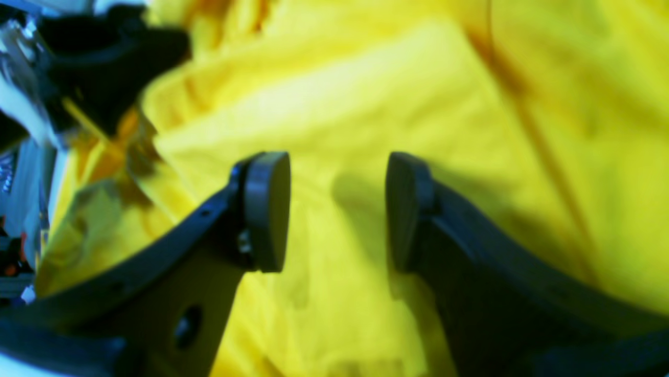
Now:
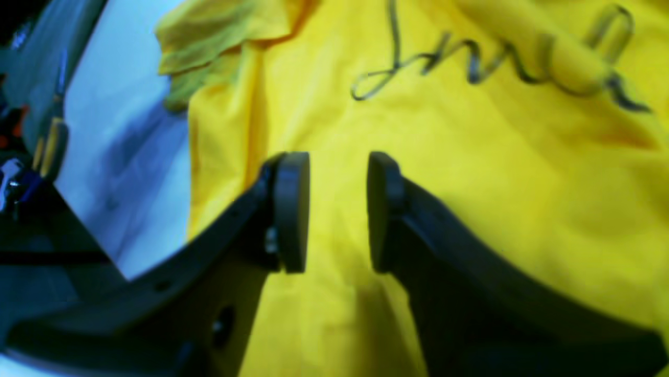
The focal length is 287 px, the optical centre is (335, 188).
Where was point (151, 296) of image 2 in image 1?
on the gripper
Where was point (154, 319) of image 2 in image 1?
on the gripper
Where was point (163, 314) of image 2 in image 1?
on the gripper
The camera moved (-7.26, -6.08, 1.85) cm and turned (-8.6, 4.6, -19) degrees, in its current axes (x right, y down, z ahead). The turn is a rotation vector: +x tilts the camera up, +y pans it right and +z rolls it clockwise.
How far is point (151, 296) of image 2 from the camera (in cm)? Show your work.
Same point in image 1: it moves with the camera, so can't triangulate
Estimated depth ≈ 5.5 cm
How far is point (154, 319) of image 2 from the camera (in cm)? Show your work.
Same point in image 1: it moves with the camera, so can't triangulate
Estimated depth ≈ 5.0 cm
